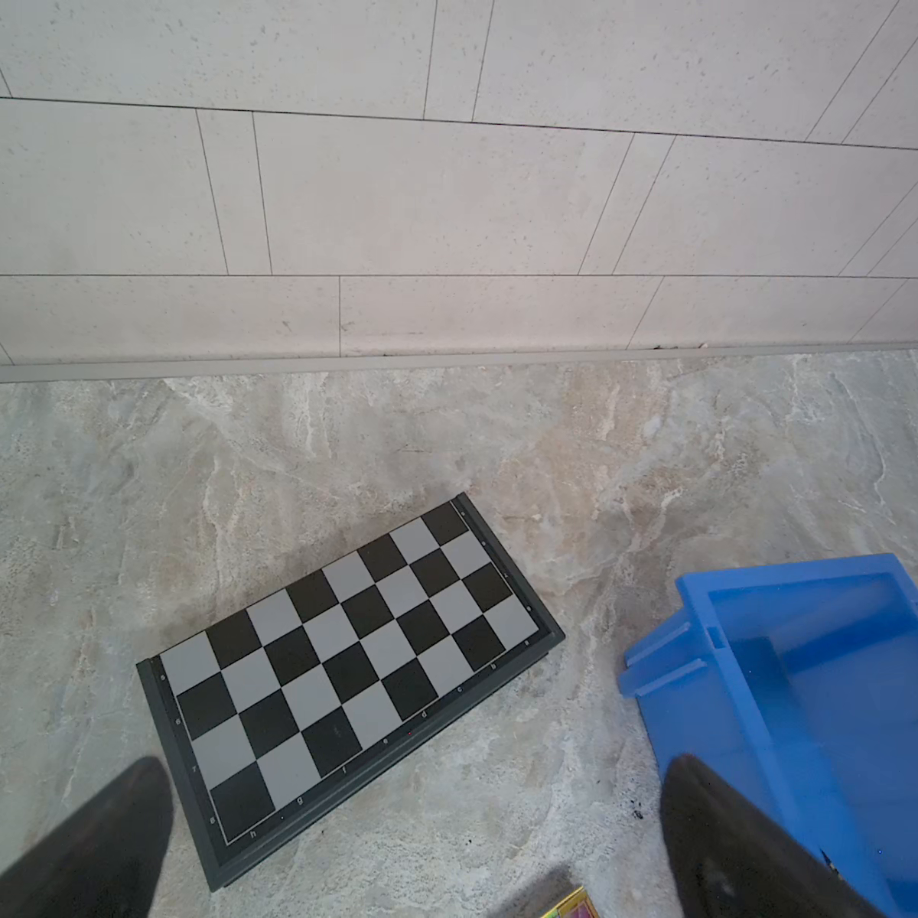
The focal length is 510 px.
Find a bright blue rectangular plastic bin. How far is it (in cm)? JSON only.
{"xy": [803, 677], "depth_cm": 37.8}
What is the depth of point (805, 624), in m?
0.368
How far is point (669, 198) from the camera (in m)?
0.441
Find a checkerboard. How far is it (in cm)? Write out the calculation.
Position in the image: (309, 690)
Endpoints: (271, 594), (390, 765)
Apparent size = sqrt((390 - 271)**2 + (765 - 594)**2) = 208 px
Physical size ~ 12.3 cm
Distance = focal length * physical size / apparent size = 510 * 12.3 / 208 = 30.2 cm
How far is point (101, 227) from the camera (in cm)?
39.6
